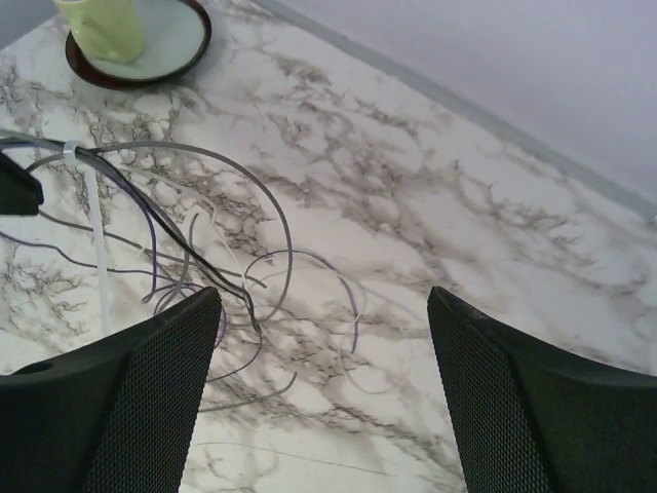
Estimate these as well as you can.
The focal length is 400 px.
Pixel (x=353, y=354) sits 413 mm from the camera.
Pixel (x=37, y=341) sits 417 mm from the camera.
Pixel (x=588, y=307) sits 434 mm from the camera.
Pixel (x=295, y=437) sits 381 mm from the camera.
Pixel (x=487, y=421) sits 96 mm from the camera.
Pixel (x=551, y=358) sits 82 mm from the camera.
